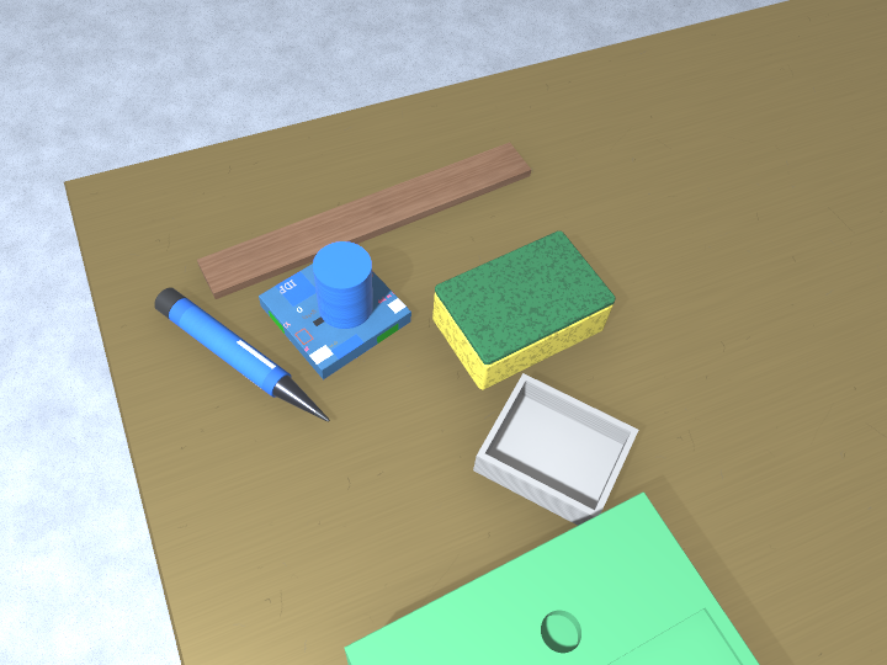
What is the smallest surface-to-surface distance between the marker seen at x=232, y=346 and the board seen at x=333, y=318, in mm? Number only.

17

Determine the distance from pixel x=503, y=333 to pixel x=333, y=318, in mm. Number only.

113

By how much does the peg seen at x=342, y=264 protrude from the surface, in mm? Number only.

47

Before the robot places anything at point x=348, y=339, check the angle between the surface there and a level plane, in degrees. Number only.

0

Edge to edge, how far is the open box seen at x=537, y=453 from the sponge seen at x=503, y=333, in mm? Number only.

11

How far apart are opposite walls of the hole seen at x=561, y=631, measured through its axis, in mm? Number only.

21

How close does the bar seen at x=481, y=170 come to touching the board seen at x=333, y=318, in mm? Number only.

5

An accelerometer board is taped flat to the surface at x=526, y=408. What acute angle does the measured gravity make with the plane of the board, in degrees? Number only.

90

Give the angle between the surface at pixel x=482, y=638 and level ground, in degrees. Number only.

0

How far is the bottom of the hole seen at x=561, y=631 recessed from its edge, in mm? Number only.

10

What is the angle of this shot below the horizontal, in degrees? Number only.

58

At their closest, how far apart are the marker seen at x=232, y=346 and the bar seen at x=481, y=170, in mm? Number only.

15

